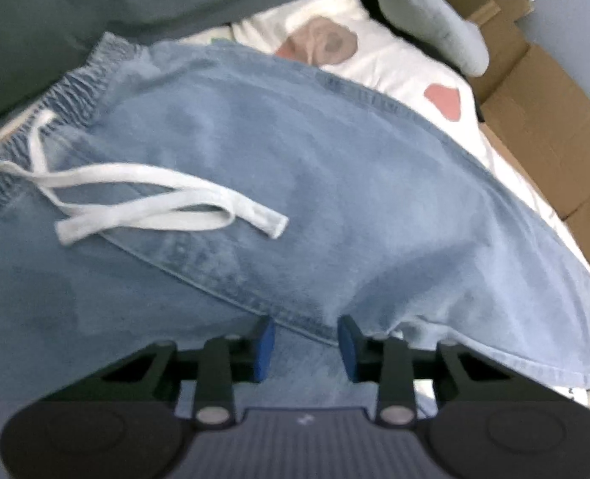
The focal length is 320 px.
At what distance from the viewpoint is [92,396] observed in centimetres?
5.6

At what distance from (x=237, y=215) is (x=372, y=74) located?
0.247 m

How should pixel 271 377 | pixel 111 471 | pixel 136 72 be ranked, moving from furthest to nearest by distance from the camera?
1. pixel 136 72
2. pixel 271 377
3. pixel 111 471

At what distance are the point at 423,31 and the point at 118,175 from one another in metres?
0.426

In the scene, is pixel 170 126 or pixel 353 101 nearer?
pixel 170 126

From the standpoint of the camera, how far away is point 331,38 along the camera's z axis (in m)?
0.315

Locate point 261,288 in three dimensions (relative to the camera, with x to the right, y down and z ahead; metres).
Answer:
(-0.019, 0.027, 0.172)

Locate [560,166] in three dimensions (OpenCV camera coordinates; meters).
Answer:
(0.527, -0.144, 0.438)

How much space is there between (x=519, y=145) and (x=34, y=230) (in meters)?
0.723

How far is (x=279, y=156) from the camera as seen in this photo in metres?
0.215

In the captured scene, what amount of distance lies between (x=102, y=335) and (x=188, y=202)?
0.089 metres

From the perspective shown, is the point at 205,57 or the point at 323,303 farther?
the point at 205,57

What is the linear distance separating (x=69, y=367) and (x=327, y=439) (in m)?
0.140

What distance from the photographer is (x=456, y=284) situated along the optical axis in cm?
19.2

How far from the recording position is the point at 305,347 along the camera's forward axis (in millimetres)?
161

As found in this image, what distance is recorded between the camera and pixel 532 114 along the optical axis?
432 millimetres

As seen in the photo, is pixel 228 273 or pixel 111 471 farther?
pixel 228 273

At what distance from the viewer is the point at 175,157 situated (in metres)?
0.188

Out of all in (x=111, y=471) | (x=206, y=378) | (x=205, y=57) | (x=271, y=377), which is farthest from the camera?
(x=205, y=57)

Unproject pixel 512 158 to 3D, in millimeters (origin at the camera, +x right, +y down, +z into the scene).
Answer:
(426, -160, 486)

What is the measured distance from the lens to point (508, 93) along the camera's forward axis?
0.449 m

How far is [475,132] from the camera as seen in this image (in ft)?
1.158

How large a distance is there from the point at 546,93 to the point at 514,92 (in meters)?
0.070
